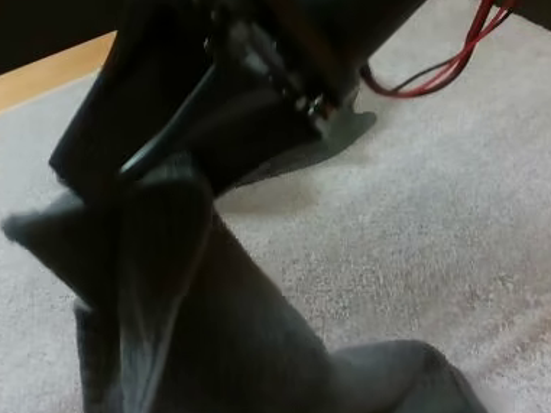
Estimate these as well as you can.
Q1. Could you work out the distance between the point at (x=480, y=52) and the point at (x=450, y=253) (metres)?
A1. 0.205 metres

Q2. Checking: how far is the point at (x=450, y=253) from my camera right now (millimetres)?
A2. 484 millimetres

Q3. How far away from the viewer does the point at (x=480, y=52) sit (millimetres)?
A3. 629 millimetres

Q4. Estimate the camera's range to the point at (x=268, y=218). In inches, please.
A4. 19.8 inches

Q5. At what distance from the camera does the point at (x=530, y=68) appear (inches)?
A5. 24.2 inches

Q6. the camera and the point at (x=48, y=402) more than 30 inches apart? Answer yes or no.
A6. no

